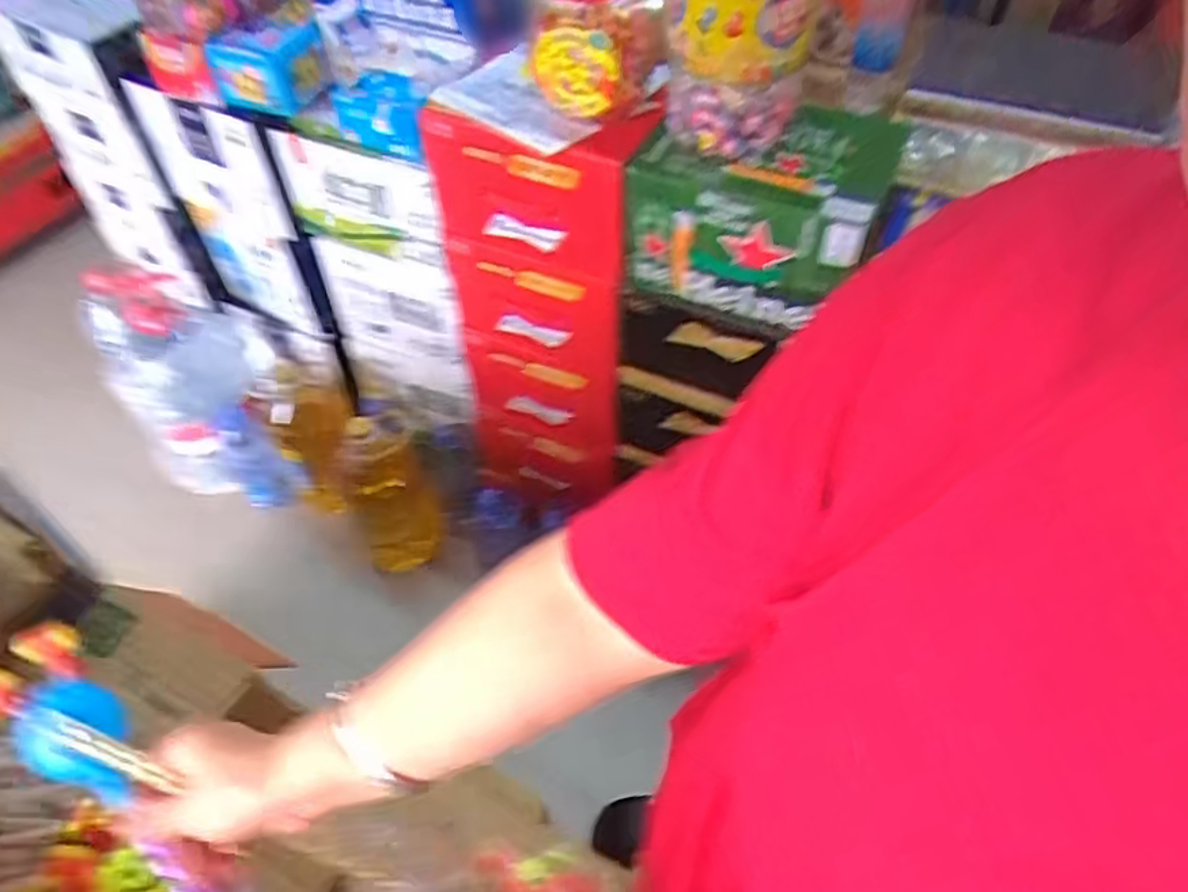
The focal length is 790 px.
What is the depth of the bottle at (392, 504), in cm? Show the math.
Edges: (358, 415), (416, 570)
Actual size ~ 29.8 cm
Size in the image = sqrt((416 - 358)**2 + (570 - 415)**2) = 165 px
Depth = focal length * actual size / size in the image = 790 * 29.8 / 165 = 142.7 cm
